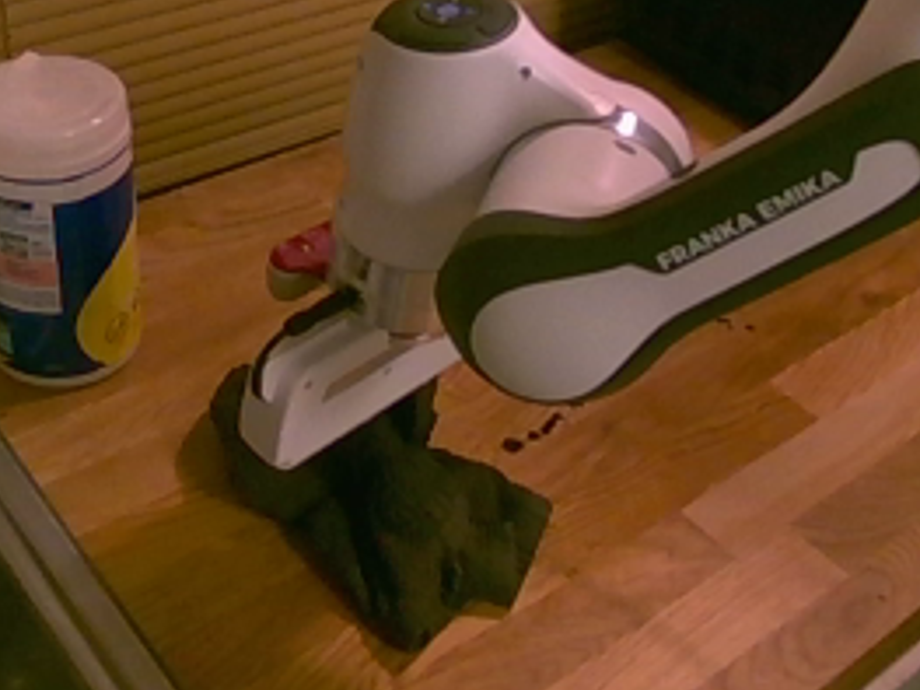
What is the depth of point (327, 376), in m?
0.73
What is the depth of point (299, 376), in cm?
72.1
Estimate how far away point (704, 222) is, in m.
0.56
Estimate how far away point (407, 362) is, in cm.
79.0
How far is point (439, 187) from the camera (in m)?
0.68
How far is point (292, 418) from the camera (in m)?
0.73
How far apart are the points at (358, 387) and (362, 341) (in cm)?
3.6
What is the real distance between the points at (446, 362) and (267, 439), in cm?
12.6
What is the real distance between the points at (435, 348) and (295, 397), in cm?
10.9
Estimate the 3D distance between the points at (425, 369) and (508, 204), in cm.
21.0
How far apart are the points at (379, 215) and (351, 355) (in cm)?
8.4
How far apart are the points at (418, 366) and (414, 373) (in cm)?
0.5
